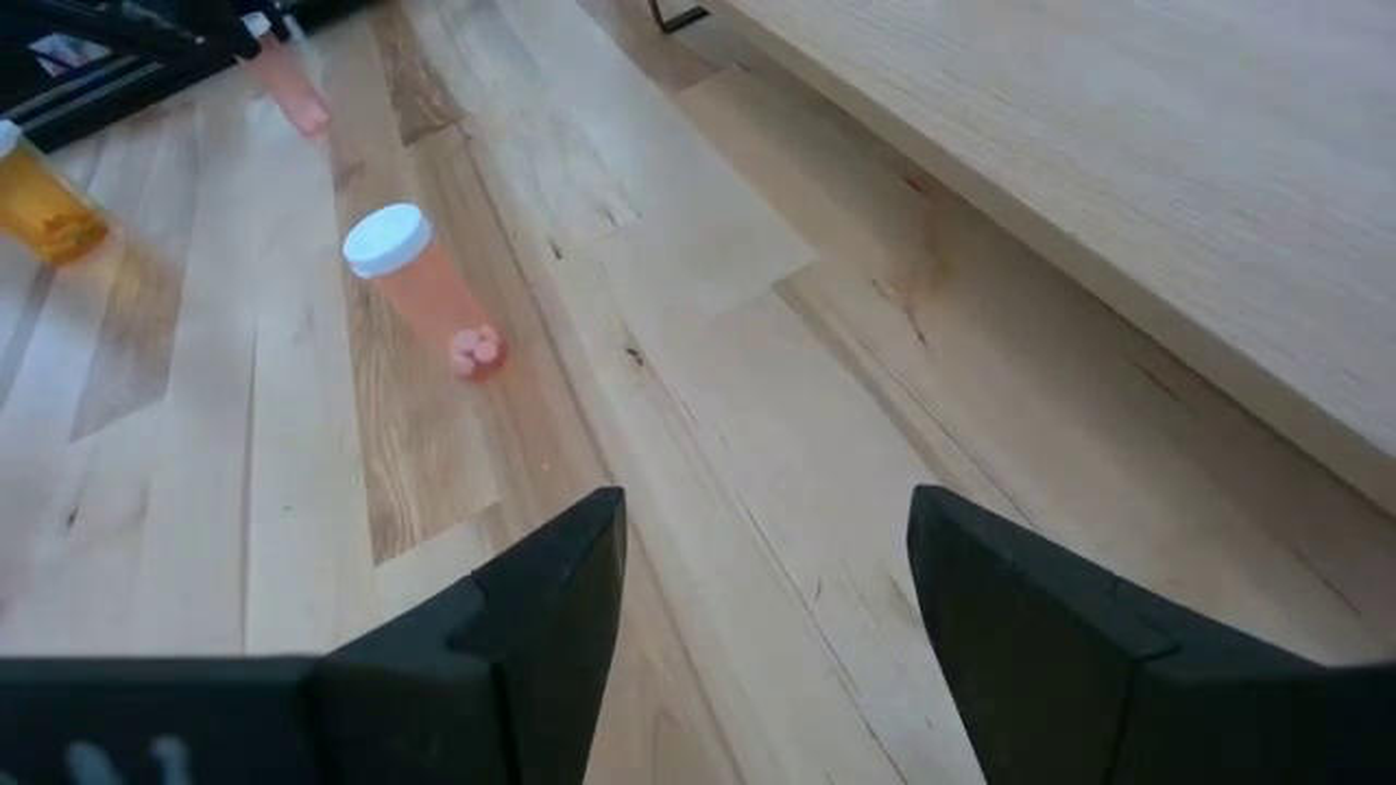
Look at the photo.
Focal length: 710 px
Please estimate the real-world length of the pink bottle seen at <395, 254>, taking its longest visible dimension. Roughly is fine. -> 7 cm
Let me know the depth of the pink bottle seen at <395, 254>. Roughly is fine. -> 22 cm
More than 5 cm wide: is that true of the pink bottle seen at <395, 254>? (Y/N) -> N
